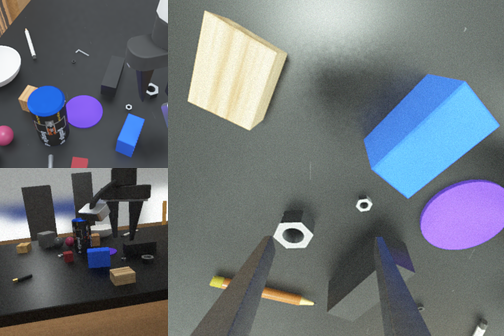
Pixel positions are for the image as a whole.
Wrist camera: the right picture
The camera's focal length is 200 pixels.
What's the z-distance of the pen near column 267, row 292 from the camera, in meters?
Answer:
Approx. 0.251 meters
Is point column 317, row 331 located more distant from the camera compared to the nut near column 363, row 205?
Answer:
Yes
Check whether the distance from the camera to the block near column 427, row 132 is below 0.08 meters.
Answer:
No
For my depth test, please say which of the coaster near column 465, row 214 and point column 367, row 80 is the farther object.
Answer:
The coaster near column 465, row 214
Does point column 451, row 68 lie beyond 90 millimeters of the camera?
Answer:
Yes
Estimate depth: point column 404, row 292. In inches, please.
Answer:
Approx. 3.0 inches
